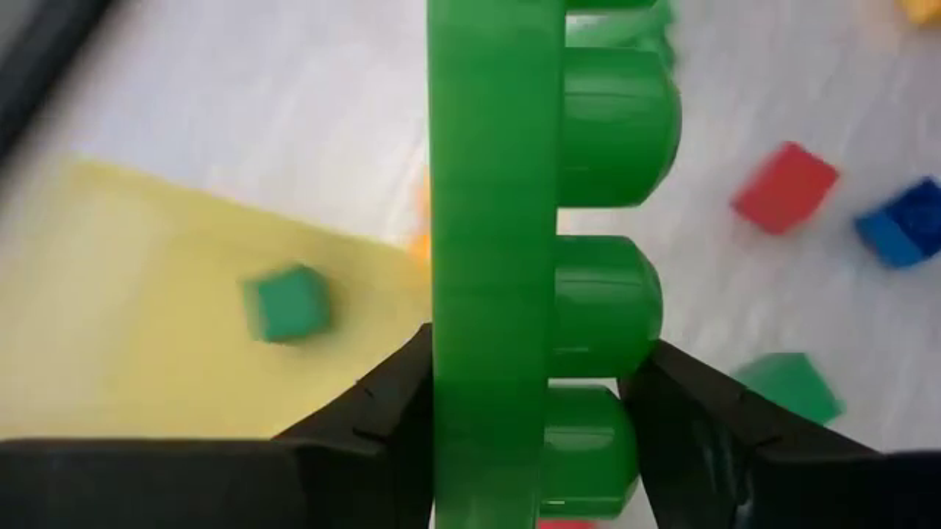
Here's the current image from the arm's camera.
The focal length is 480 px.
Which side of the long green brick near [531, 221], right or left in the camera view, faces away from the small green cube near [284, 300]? right
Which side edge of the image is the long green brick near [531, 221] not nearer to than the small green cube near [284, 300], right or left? left
